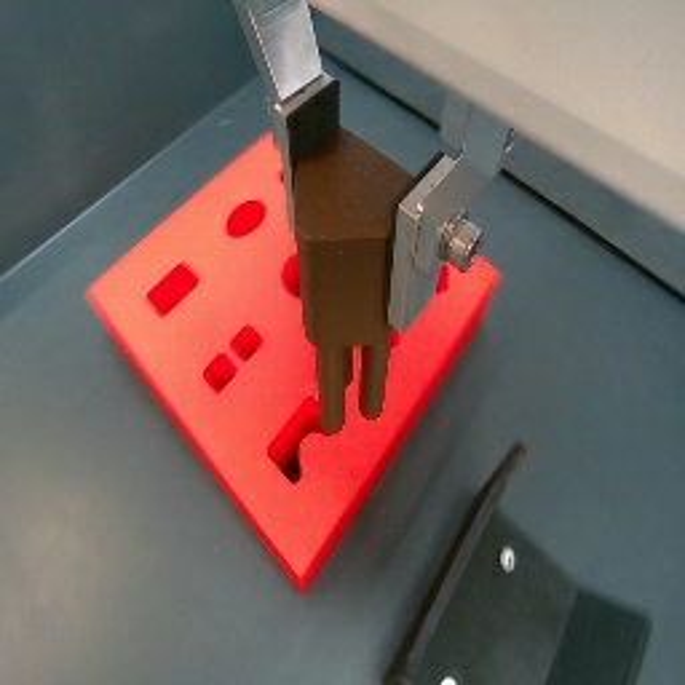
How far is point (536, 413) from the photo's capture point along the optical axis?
33.6 centimetres

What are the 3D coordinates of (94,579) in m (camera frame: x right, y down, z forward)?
(-0.160, 0.119, 0.276)

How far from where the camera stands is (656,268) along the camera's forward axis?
1.274 ft

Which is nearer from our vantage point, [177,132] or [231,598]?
[231,598]

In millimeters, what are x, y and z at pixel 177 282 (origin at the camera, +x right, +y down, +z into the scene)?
(-125, -36, 333)

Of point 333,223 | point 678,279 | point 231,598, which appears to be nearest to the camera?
point 333,223

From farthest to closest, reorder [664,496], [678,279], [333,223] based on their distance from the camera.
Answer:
[678,279] → [664,496] → [333,223]

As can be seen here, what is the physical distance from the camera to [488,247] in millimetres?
407

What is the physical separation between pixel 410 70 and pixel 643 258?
0.285 meters

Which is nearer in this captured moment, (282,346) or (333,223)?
(333,223)

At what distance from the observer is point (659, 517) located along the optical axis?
0.303m

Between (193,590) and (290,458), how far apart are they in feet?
0.295

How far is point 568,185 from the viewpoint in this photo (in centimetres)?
41.6

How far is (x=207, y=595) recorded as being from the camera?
27.4 centimetres

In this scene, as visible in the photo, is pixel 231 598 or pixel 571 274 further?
pixel 571 274

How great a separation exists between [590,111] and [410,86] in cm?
46.7

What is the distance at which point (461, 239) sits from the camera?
112mm

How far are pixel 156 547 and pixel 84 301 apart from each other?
18.7cm

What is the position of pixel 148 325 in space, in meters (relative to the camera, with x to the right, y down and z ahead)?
(-0.135, -0.009, 0.302)

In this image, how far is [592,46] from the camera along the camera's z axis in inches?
2.38

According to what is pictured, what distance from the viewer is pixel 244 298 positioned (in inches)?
12.35

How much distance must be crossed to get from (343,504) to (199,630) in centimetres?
11.4

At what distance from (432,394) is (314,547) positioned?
13.9 cm
